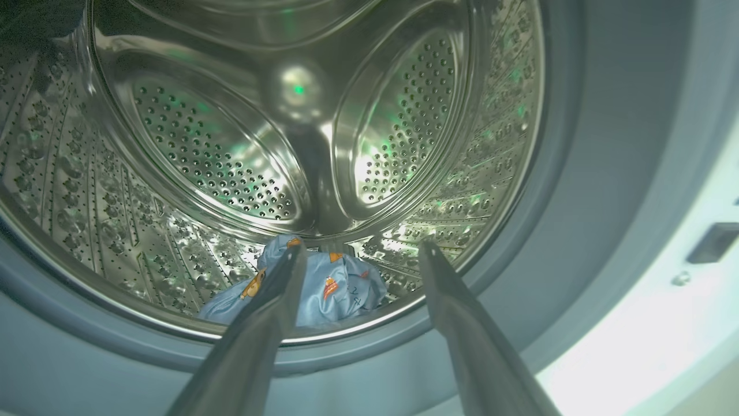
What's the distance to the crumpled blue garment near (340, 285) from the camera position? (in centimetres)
27.6 cm
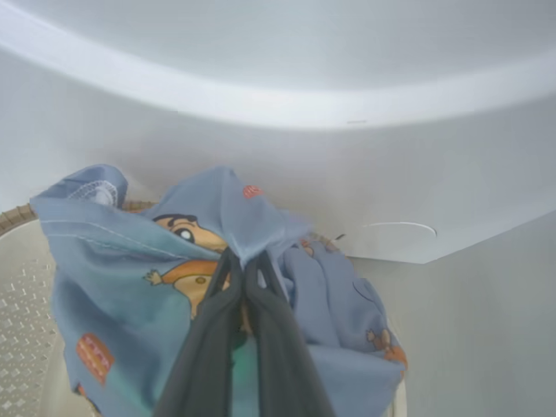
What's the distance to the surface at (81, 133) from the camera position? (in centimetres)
16.0 cm
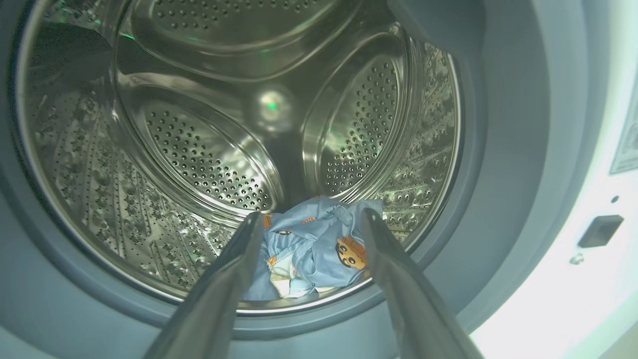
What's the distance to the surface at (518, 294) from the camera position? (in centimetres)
14.8 cm
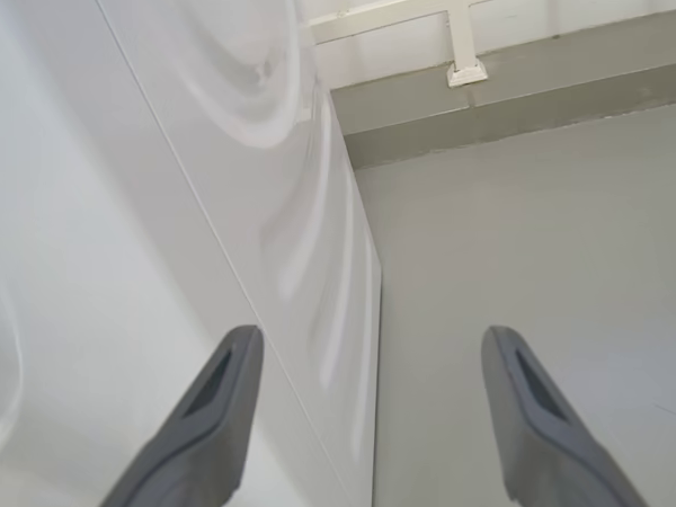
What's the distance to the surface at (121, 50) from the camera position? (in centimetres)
22.4 cm
